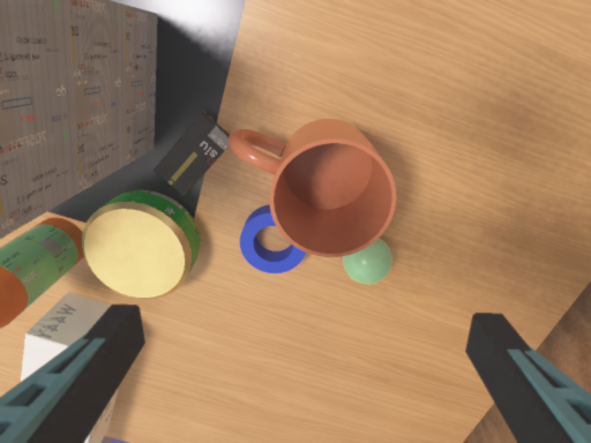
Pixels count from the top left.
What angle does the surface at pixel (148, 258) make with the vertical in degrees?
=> Roughly 90°
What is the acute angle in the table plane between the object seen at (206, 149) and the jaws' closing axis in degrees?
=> Roughly 46°
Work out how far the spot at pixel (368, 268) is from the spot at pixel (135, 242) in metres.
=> Roughly 0.176 m
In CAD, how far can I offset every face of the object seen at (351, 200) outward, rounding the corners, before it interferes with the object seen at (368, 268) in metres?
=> Roughly 0.023 m
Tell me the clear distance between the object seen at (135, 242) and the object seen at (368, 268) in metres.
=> Roughly 0.118 m
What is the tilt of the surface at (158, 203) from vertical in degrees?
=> Roughly 1°
